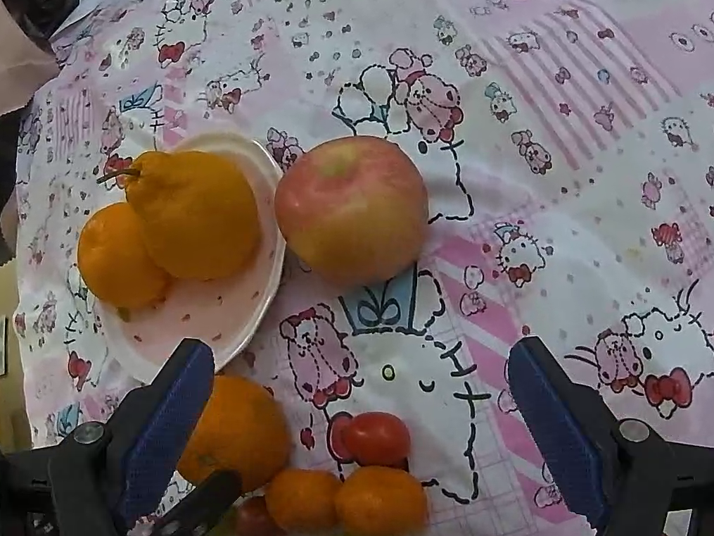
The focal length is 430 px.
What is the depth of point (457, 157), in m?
0.25
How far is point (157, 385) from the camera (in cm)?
9.0
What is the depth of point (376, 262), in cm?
21.4
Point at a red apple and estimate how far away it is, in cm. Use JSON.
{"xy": [352, 202], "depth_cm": 20.5}
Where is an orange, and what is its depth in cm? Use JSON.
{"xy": [117, 269], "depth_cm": 27.4}
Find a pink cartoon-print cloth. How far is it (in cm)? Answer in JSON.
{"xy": [641, 30], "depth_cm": 20.6}
